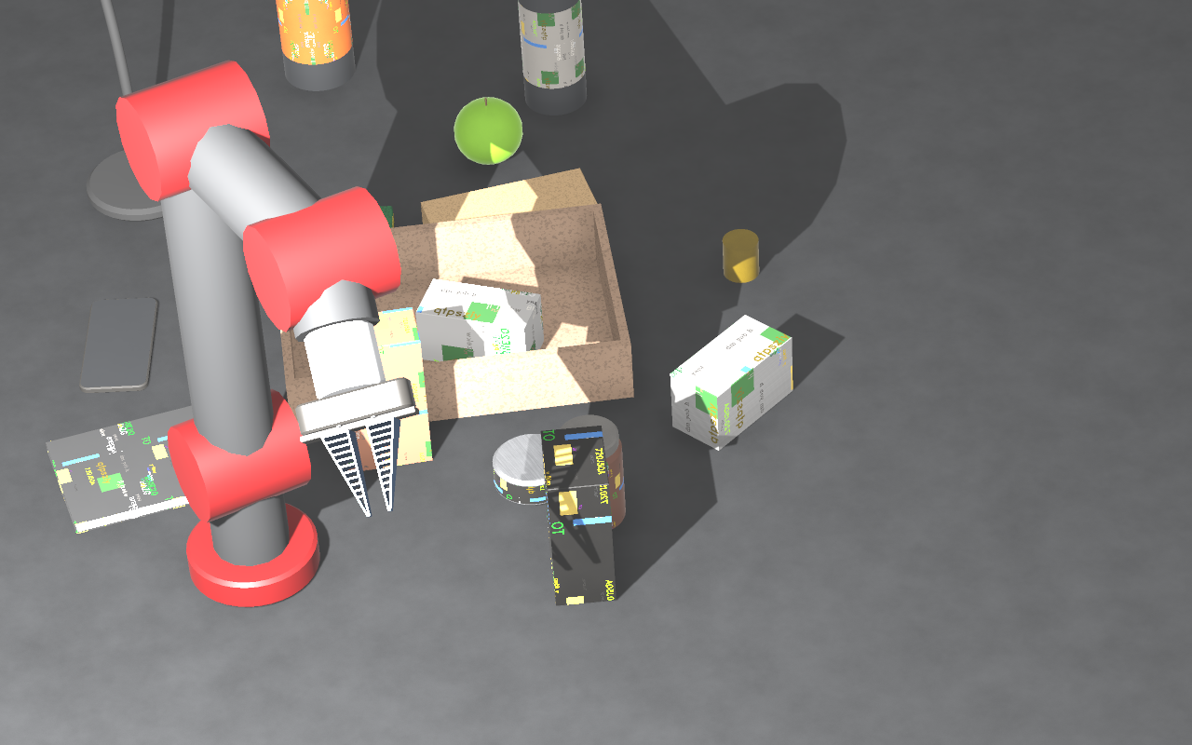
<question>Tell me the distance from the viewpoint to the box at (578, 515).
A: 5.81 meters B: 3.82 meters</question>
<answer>B: 3.82 meters</answer>
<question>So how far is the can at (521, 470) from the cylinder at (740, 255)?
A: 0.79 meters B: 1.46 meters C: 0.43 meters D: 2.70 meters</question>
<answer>C: 0.43 meters</answer>
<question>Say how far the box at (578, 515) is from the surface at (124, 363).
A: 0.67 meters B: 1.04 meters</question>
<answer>A: 0.67 meters</answer>
